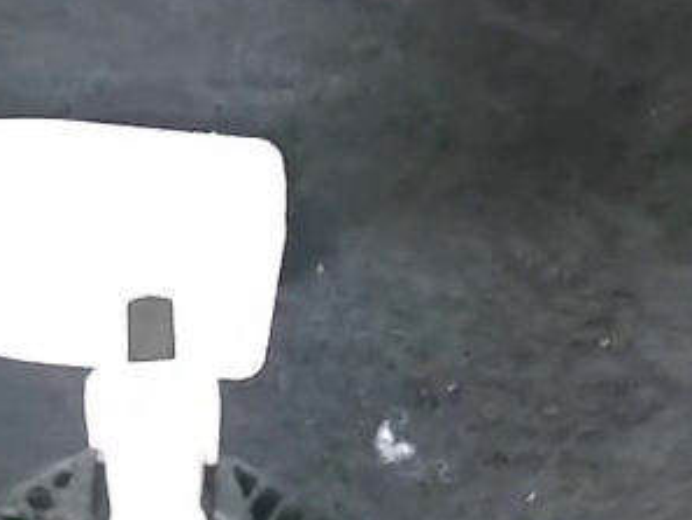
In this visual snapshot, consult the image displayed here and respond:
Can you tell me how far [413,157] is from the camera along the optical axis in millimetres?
149

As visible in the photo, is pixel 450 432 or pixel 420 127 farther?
pixel 450 432

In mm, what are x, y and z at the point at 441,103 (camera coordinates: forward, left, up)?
(145, -12, 20)

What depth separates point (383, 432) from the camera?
18.4cm

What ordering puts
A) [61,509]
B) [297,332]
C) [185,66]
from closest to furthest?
[61,509] → [185,66] → [297,332]

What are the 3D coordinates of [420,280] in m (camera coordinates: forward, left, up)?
(0.163, -0.011, -0.003)

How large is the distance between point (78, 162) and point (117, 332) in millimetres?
23

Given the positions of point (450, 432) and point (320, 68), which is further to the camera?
point (450, 432)

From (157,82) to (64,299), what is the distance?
0.101ft

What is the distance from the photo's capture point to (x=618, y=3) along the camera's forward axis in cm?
13.8

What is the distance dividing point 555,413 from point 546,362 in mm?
13

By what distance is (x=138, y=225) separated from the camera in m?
0.131

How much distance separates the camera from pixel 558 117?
5.82 inches

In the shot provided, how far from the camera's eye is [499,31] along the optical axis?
0.457 ft

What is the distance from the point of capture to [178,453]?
12.7 centimetres

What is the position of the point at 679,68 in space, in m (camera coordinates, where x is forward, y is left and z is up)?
(0.145, -0.042, 0.024)

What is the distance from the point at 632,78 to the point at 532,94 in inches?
0.50

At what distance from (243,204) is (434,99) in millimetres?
30

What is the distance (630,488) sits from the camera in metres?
0.197

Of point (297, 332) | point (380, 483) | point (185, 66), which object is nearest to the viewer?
point (185, 66)

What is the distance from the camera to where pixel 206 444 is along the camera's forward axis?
0.131 m

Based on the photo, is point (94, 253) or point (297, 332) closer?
point (94, 253)

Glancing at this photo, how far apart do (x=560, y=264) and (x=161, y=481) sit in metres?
0.071
